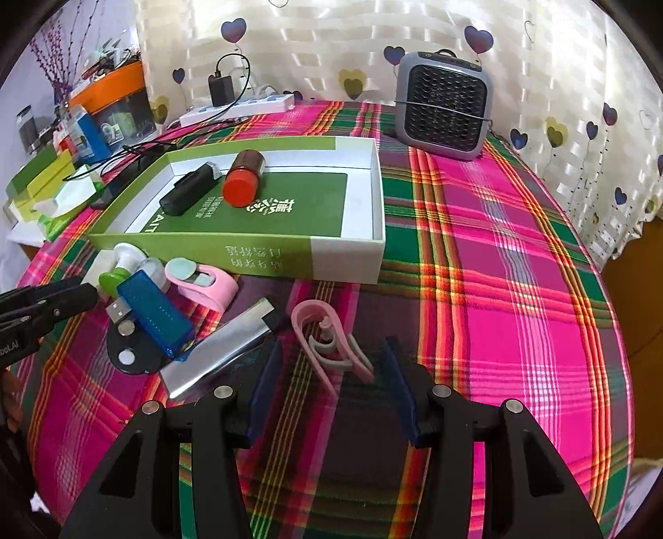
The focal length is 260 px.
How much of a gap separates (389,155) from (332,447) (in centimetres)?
28.1

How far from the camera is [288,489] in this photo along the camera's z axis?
0.082m

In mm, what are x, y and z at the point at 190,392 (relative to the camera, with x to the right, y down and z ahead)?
(-69, 57, 104)

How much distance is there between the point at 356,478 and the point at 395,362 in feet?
0.184

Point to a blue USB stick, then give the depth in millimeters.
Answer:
(151,313), 112 millimeters

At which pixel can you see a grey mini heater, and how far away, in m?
(444, 110), 0.224 m

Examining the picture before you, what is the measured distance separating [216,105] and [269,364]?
554 mm

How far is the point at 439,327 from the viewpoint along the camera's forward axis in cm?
13.1

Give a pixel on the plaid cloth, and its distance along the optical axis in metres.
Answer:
[497,270], 0.156 metres

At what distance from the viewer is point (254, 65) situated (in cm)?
40.0

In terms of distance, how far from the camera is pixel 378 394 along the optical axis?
4.35 inches

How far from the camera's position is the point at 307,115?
0.382m

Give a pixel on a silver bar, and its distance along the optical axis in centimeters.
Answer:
(220, 357), 11.4 centimeters

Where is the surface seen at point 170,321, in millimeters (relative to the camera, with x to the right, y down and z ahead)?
(-85, 23, 115)

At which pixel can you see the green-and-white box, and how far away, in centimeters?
(365,249), 12.6 centimeters

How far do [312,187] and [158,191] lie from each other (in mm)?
181

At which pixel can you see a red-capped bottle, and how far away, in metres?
(243, 178), 0.181 metres

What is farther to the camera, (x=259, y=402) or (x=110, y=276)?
(x=110, y=276)

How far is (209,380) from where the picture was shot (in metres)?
0.110

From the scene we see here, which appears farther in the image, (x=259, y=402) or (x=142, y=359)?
(x=142, y=359)

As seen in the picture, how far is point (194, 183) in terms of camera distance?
0.651ft

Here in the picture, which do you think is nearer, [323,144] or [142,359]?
[142,359]

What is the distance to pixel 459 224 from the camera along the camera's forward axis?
0.608ft
